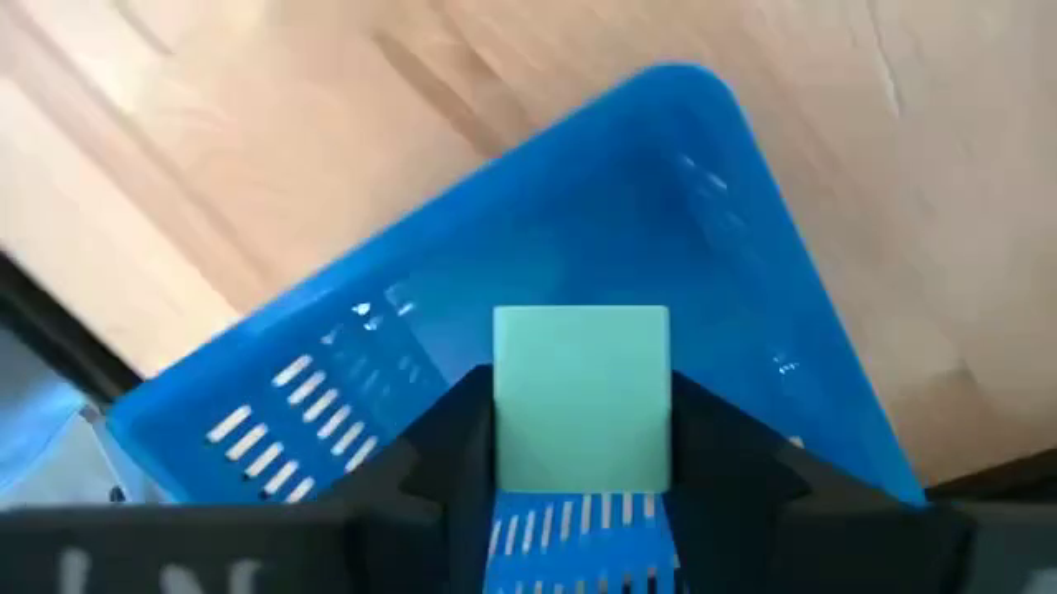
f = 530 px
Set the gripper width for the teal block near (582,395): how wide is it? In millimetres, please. I'd put it at 28 mm.
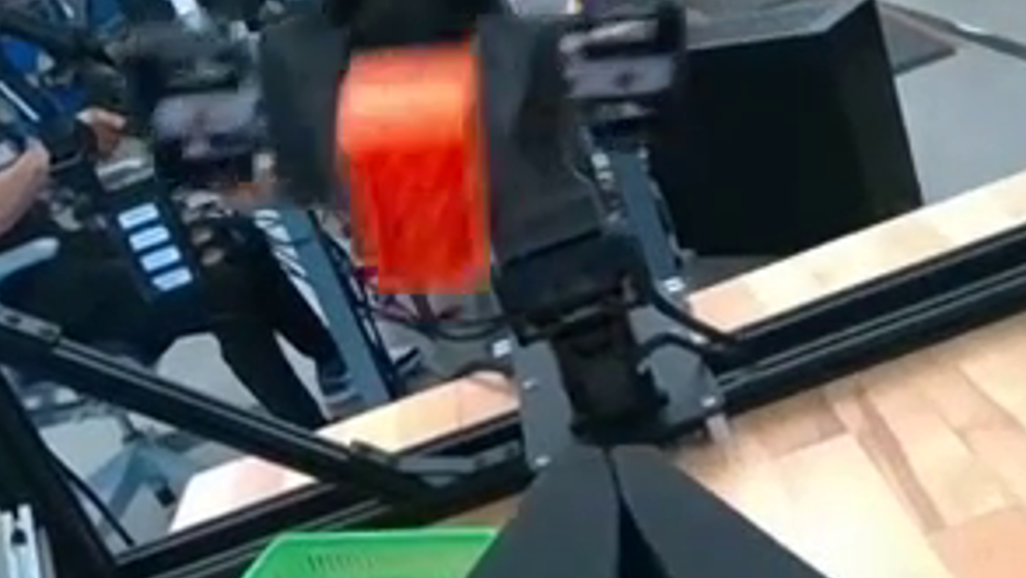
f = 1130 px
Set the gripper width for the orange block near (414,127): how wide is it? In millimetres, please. I'd put it at 37 mm.
